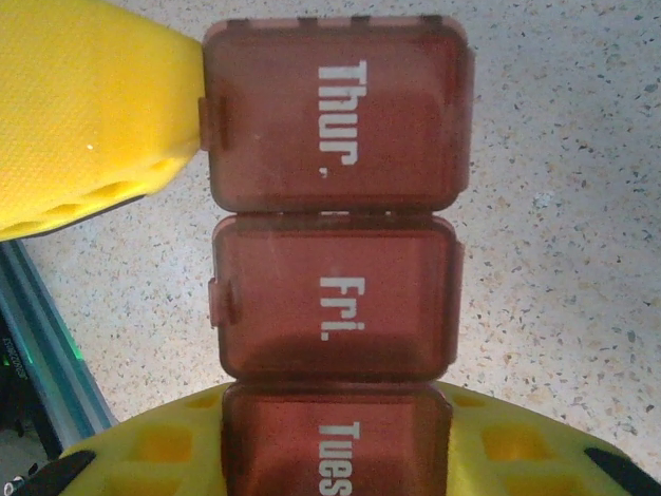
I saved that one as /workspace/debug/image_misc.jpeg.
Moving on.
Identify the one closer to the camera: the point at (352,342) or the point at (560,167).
the point at (352,342)

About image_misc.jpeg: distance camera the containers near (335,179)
around 6.4 cm

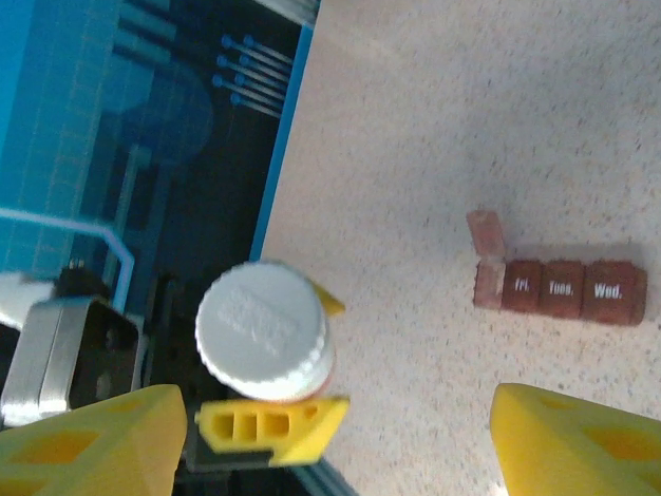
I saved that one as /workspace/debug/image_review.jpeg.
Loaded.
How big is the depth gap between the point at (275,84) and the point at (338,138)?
around 20.8 cm

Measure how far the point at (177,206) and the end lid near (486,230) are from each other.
around 58.2 cm

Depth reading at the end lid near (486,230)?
around 32.0 cm

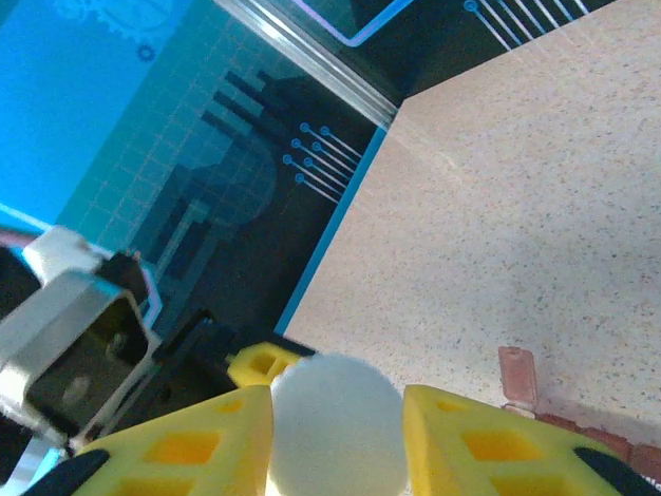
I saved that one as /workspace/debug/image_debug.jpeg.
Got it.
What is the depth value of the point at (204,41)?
around 72.8 cm

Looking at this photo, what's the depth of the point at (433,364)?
around 40.2 cm

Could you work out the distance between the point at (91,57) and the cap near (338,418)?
around 76.6 cm

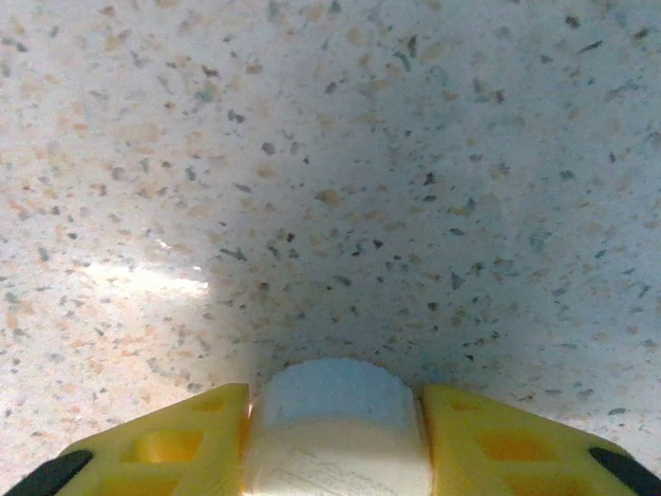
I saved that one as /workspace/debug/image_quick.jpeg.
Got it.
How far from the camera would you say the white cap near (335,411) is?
around 7.6 cm

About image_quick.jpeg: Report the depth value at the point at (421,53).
around 6.7 cm

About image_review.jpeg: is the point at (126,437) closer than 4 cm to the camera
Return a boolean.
false

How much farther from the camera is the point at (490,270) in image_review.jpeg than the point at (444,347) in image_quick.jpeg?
23.8 cm

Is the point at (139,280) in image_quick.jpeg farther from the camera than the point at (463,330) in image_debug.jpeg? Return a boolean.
false

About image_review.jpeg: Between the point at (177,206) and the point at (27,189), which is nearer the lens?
the point at (27,189)

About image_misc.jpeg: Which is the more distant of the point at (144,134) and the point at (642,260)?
the point at (642,260)

